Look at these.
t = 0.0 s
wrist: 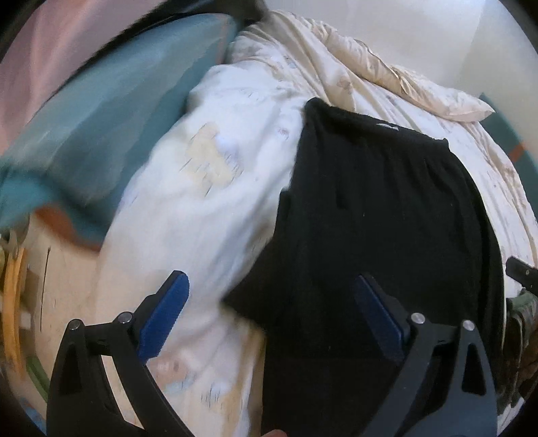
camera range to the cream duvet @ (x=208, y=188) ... 16.5 cm
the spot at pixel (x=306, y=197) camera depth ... 23.3 cm
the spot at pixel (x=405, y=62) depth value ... 79.3 cm
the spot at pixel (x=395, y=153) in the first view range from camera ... 31.4 cm
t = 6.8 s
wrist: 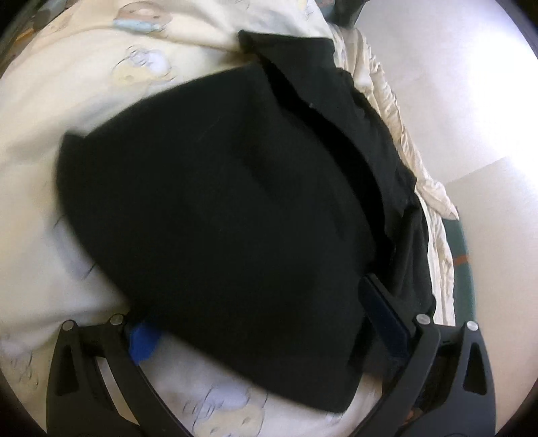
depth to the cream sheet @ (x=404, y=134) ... 69.5 cm
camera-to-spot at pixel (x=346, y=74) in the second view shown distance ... 36.7 cm
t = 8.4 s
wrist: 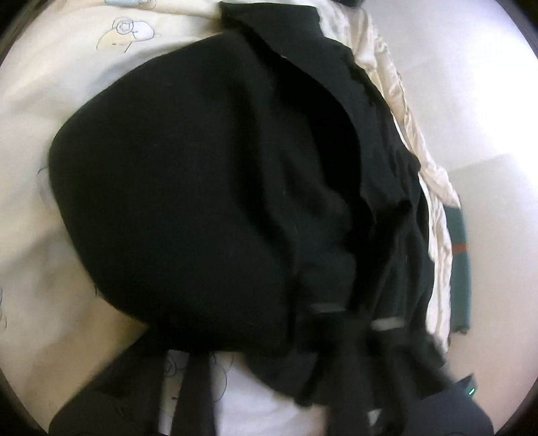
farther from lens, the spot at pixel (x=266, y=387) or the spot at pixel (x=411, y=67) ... The spot at pixel (x=411, y=67)
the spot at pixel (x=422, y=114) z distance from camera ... 101.9 cm
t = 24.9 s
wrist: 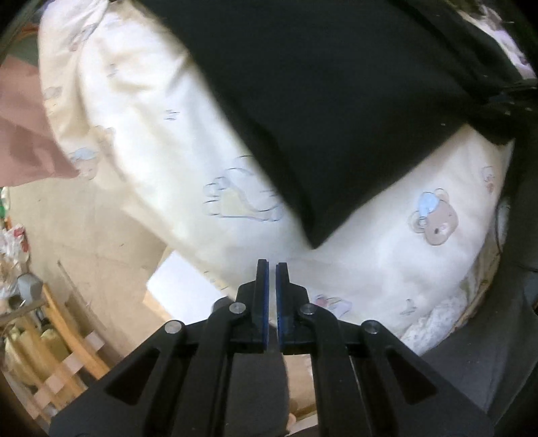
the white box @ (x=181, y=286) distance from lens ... 50.5 cm
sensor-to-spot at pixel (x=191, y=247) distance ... 14.1 cm
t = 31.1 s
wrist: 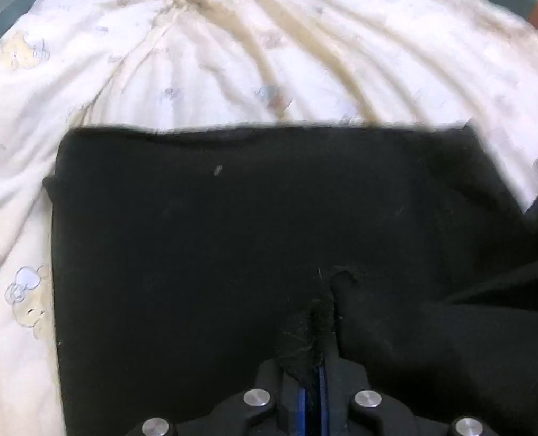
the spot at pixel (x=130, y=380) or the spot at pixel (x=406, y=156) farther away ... The spot at pixel (x=406, y=156)
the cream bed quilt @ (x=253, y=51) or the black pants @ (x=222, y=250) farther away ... The cream bed quilt
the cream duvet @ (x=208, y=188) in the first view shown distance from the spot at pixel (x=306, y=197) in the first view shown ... 11.4 cm
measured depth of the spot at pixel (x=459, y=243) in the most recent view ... 24.3 cm
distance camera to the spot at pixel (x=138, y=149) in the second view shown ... 7.0 cm
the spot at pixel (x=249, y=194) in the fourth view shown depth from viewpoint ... 13.1 cm
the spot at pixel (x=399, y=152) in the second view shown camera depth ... 71.4 cm
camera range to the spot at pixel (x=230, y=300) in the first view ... 17.1 cm
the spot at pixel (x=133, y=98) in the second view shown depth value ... 7.2 cm
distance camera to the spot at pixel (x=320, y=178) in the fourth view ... 11.9 cm
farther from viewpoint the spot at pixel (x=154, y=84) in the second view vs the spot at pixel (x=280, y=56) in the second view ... The spot at pixel (x=280, y=56) in the second view
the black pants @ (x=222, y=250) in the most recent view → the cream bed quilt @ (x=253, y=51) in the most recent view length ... 29.7 cm
